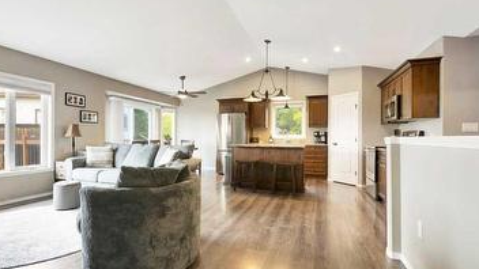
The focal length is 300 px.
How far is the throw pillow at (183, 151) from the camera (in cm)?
487.3
